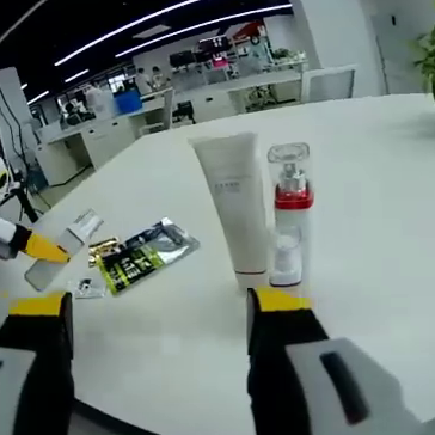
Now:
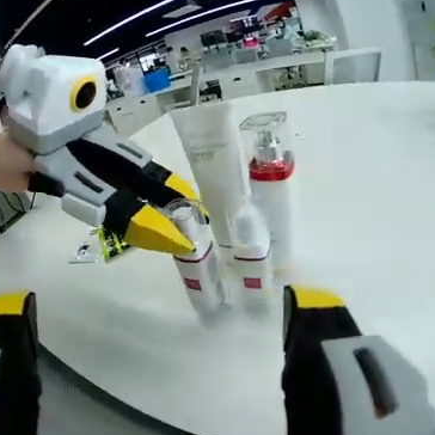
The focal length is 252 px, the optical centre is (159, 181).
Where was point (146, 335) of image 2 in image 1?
[175, 368]
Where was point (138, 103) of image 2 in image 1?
[110, 125]
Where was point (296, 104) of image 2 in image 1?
[282, 124]
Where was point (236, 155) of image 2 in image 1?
[259, 186]
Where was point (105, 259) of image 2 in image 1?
[112, 293]
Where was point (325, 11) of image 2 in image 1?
[294, 28]
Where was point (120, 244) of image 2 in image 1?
[125, 276]
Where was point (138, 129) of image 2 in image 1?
[114, 153]
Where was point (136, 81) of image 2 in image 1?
[108, 103]
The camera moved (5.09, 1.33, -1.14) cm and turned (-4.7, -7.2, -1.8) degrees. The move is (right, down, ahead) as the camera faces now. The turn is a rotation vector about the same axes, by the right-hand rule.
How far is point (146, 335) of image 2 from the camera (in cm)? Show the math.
In image 1: (175, 368)
Lens distortion: too large to triangulate
Depth by eye ≈ 23.0 cm
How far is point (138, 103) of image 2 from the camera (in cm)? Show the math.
In image 1: (110, 125)
Lens distortion: small
Without the rotation = (110, 125) rotated by (4.7, 7.2, 1.8) degrees = (144, 103)
Disparity in x = 144 − 138 = 6 px, too small to triangulate
Depth by eye ≈ 290.0 cm
